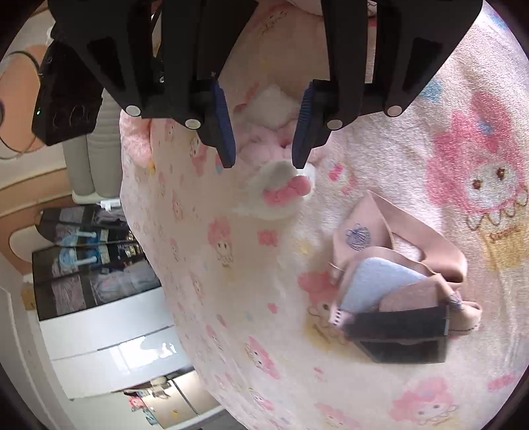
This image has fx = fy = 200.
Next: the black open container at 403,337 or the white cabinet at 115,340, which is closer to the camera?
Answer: The black open container
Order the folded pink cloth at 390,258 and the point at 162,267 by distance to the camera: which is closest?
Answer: The folded pink cloth at 390,258
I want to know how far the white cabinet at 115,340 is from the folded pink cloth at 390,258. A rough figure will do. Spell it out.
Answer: Two hundred centimetres
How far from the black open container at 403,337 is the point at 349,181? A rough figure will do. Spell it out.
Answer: Eleven centimetres
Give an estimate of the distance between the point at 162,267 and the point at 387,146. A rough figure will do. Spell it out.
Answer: Ninety-six centimetres
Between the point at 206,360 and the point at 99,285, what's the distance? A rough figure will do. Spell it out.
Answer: One hundred fifty-five centimetres
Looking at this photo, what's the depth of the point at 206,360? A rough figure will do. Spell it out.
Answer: Sixty-two centimetres
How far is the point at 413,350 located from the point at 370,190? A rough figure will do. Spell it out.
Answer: Thirteen centimetres
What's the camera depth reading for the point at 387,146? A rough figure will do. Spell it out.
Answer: Eleven centimetres
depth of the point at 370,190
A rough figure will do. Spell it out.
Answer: Thirteen centimetres
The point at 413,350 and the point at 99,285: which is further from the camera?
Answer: The point at 99,285
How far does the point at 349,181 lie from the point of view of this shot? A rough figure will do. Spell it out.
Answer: Fourteen centimetres
